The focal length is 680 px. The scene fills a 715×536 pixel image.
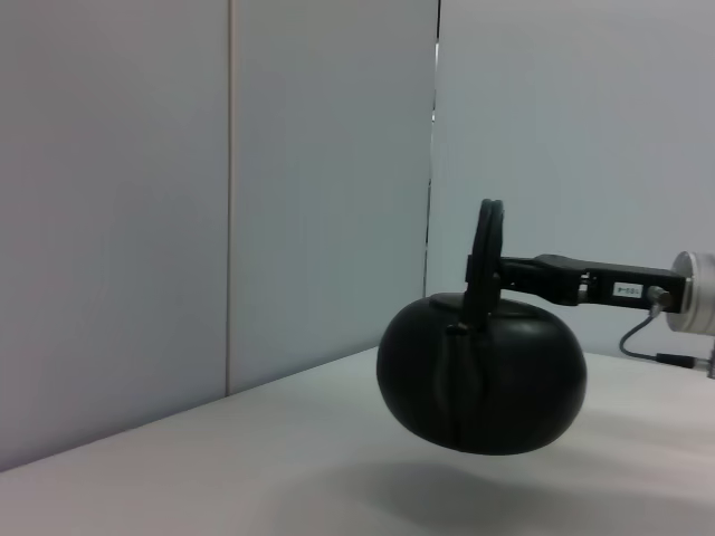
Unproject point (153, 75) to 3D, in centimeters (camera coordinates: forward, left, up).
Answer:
(54.4, 15.6, 15.5)

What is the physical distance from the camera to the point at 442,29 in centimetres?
92.6

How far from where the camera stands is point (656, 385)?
730mm

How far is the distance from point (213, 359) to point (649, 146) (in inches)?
21.71

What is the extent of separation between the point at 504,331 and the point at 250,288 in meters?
0.337

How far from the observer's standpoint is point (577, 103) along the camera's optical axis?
2.752 ft

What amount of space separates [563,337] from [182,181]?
1.125 ft

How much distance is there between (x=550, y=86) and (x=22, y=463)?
2.320ft

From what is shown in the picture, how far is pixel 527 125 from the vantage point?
0.876m

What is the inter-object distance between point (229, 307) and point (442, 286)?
0.411 metres

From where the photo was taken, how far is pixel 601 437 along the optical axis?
57.4cm

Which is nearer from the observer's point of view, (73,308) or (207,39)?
(73,308)

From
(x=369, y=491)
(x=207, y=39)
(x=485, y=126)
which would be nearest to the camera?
(x=369, y=491)

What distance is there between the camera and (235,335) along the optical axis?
25.91 inches

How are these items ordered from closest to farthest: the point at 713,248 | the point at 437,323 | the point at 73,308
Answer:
1. the point at 437,323
2. the point at 73,308
3. the point at 713,248

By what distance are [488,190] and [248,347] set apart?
16.46 inches

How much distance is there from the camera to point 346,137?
2.538ft

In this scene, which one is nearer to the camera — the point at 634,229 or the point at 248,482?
the point at 248,482

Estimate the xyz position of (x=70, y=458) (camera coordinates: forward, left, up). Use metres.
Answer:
(0.506, 0.205, -0.139)

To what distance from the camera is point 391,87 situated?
0.842m

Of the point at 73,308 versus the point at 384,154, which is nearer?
the point at 73,308

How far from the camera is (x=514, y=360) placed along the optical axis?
379mm

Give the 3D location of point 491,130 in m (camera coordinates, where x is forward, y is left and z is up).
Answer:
(0.904, -0.187, 0.187)
